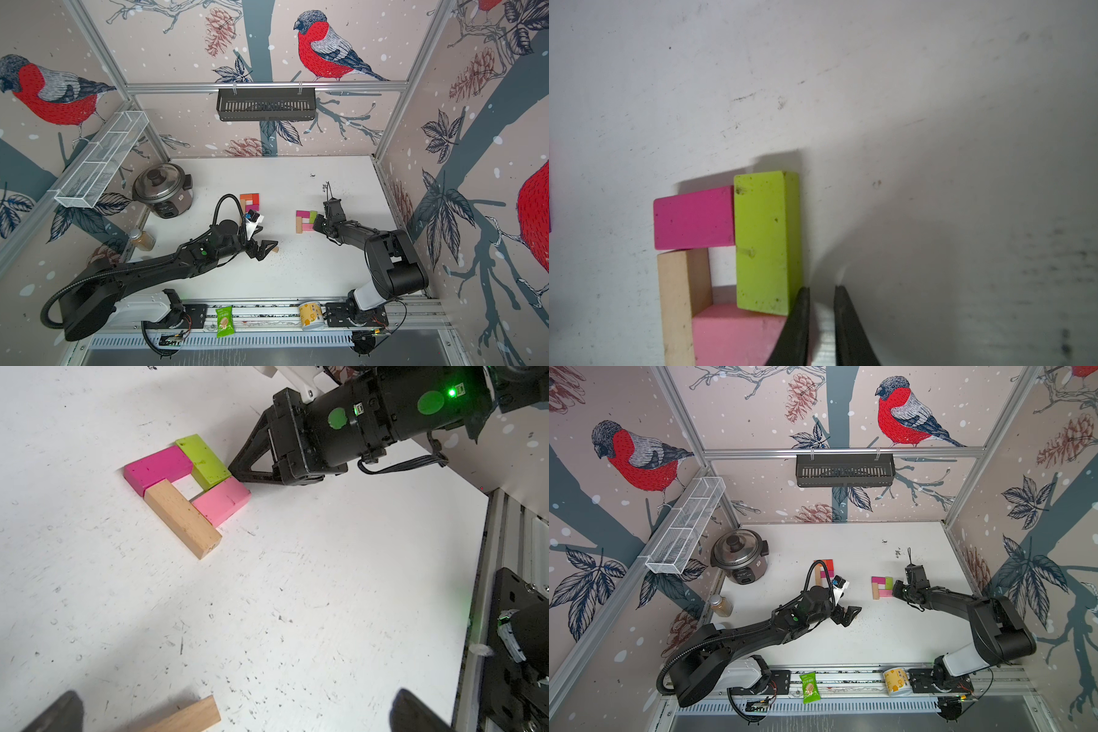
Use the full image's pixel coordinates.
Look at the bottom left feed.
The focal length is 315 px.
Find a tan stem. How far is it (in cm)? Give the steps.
Pixel: (183, 518)
Edges: (152, 485), (211, 549)
Size in pixels = √((211 - 152)² + (549 - 485)²) = 87 px
Physical size ≈ 7.7 cm
Depth = focal length · physical size / size in pixels = 315 · 7.7 / 87 = 27.9 cm
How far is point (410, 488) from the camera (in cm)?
44.7
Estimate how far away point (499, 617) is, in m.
0.34
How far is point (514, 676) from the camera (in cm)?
30.3
